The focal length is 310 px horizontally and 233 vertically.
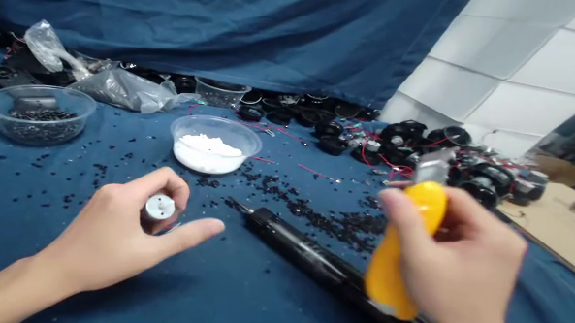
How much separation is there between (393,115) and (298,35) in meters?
0.421

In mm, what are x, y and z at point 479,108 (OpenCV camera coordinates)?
(373, -150, 720)

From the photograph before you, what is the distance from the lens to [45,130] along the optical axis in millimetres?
357

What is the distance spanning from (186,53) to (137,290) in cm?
56.1

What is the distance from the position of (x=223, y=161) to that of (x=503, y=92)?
0.581 metres

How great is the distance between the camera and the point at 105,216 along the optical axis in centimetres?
19.6

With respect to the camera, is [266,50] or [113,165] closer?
[113,165]

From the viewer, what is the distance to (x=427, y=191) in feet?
0.856

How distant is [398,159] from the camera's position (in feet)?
2.243

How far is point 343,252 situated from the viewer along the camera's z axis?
42.3cm

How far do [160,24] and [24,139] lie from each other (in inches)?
14.73

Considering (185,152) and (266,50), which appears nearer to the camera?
(185,152)

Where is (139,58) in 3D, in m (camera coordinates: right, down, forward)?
(-0.315, -0.294, 0.588)

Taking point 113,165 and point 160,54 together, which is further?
point 160,54

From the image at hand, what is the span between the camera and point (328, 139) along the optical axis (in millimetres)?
672

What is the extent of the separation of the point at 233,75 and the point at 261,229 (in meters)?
0.473

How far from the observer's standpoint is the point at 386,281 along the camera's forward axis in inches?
11.26

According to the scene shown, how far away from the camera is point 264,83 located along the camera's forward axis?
0.710m

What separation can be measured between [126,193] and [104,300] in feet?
0.464

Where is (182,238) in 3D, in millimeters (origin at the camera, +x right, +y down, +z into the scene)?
(-71, 69, 215)

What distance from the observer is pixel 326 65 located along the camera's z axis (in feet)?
2.356
